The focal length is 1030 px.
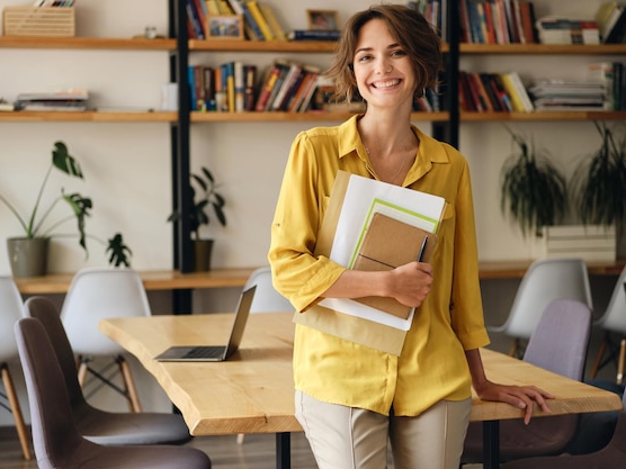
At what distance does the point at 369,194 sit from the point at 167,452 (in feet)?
4.08

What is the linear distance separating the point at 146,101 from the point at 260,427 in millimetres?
3702

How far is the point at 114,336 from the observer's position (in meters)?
3.61

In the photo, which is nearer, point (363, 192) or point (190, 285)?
point (363, 192)

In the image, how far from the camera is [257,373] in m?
2.73

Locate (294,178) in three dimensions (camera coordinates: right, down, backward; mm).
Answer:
(-35, -106, -1935)

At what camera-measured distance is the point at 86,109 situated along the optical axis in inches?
212

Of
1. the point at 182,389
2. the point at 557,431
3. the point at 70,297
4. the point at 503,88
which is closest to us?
the point at 182,389

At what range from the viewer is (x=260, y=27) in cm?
552

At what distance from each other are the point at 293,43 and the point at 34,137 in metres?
1.47

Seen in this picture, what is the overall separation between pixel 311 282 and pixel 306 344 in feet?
0.44

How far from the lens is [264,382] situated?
258cm

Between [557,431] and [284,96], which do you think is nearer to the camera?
[557,431]

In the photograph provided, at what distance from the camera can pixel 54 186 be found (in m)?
5.52

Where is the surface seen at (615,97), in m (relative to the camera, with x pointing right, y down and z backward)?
(1.76, -0.80, -5.96)

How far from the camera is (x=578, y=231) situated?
19.1ft

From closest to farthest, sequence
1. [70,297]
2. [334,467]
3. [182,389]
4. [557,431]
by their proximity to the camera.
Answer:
[334,467]
[182,389]
[557,431]
[70,297]

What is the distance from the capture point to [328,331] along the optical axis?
6.21ft

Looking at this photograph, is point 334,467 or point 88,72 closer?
point 334,467

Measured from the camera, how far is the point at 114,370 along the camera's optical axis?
18.3ft

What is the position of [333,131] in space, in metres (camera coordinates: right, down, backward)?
(0.04, -0.20, -1.97)

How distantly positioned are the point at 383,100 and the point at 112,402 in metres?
4.03

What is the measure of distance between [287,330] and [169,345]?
0.55 m
